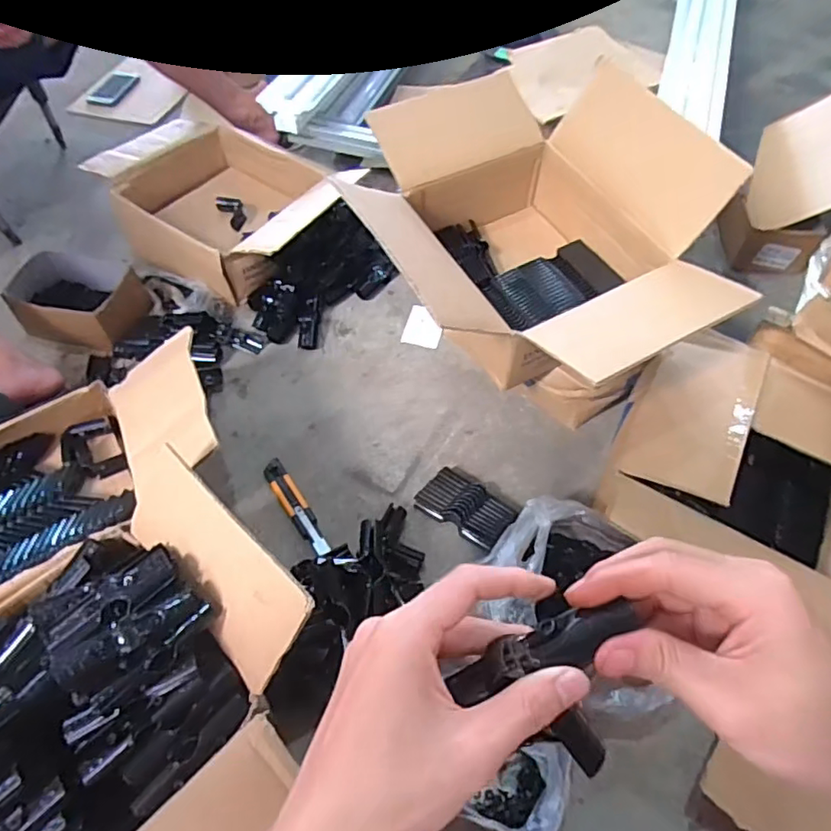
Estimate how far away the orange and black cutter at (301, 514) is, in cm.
87.3
